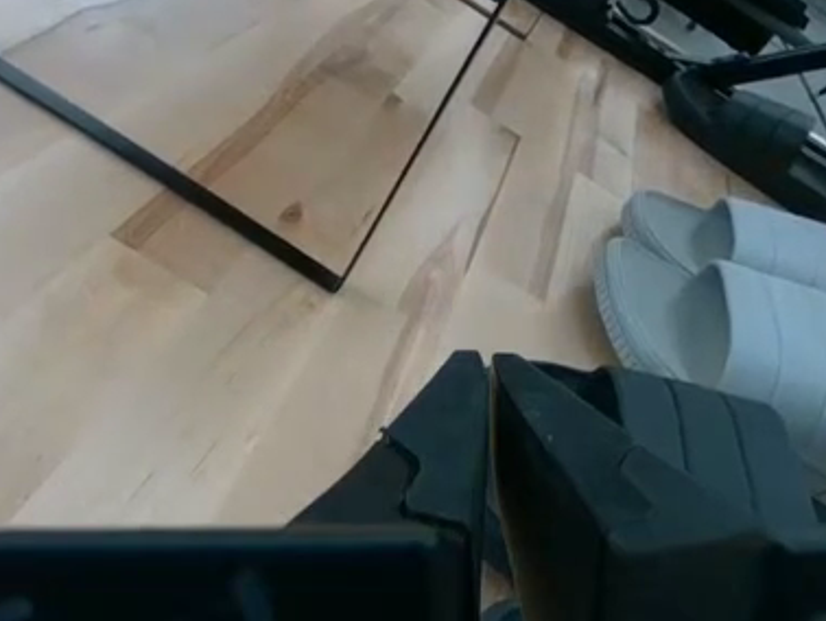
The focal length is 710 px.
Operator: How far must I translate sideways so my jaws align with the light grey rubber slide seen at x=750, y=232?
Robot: Right: 18.3 centimeters.
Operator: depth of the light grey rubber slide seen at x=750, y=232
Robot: ~41.8 centimeters.
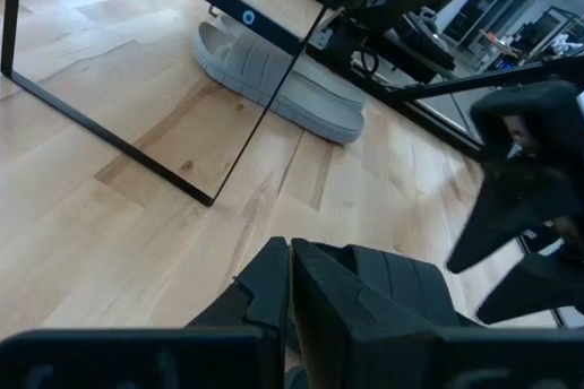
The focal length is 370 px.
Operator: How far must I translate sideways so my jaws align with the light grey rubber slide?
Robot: Right: 7.9 centimeters.
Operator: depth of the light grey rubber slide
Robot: ~52.5 centimeters.
